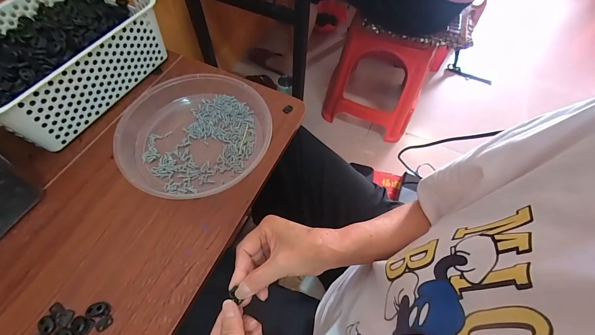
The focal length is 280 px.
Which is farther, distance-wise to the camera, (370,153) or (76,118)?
(370,153)

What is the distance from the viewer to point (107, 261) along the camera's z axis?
1.223ft

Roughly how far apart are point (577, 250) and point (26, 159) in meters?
0.655

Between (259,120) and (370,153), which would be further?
(370,153)

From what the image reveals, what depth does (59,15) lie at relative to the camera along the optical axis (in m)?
0.478

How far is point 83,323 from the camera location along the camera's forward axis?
1.081ft

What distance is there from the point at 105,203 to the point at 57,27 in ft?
1.019

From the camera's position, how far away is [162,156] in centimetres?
44.8

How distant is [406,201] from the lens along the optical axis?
0.756 metres

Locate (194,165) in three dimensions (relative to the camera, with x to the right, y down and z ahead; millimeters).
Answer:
(-163, -3, 441)

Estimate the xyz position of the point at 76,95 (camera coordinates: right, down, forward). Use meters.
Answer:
(-0.337, -0.110, 0.427)

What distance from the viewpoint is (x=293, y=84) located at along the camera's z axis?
37.18 inches

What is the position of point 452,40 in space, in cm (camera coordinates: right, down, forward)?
(43.1, -35.2, 77.7)

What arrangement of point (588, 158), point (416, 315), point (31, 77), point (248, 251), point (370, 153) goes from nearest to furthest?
point (588, 158)
point (416, 315)
point (248, 251)
point (31, 77)
point (370, 153)

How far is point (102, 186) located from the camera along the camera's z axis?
41.7cm

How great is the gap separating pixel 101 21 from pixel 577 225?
2.228 ft

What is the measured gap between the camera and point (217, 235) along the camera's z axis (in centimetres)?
39.5

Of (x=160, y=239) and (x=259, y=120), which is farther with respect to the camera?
(x=259, y=120)

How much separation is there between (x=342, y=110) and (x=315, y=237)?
2.839 ft

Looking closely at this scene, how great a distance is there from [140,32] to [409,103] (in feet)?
2.829

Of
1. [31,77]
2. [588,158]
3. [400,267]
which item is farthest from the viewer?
[31,77]

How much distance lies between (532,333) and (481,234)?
3.14 inches

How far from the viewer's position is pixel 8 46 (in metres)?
0.453
